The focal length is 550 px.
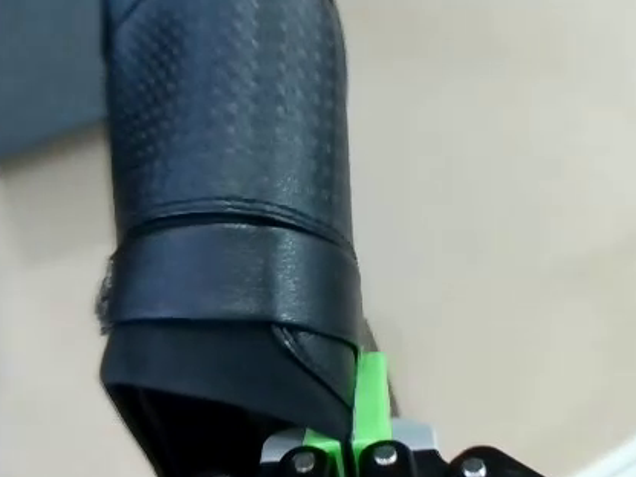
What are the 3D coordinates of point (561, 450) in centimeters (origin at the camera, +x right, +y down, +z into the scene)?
(19.0, 16.7, 38.6)

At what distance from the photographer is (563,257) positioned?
0.399 metres

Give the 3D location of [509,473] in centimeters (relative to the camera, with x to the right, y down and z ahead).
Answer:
(3.6, 4.4, 9.4)

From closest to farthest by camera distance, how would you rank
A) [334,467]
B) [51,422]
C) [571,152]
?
1. [334,467]
2. [51,422]
3. [571,152]

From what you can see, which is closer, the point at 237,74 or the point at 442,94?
the point at 237,74

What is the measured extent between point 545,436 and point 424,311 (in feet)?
0.465

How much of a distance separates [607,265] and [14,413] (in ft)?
1.539

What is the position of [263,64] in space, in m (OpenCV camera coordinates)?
(-0.013, -0.040, 0.125)

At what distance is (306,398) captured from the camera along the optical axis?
0.112m

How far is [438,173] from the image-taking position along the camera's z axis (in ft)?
1.296

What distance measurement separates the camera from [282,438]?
116 millimetres

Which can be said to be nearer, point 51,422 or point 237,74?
point 237,74

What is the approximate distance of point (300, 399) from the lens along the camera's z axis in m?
0.112

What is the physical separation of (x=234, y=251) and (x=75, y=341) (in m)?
0.300

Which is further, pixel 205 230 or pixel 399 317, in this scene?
pixel 399 317

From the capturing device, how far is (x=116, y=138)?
133 mm

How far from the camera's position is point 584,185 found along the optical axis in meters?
0.406

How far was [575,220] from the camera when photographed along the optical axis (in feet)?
1.321

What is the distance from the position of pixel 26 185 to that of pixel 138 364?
317mm

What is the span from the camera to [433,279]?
0.389m

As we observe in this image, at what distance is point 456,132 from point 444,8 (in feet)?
0.339

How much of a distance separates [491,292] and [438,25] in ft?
0.686

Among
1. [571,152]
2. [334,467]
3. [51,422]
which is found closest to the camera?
[334,467]
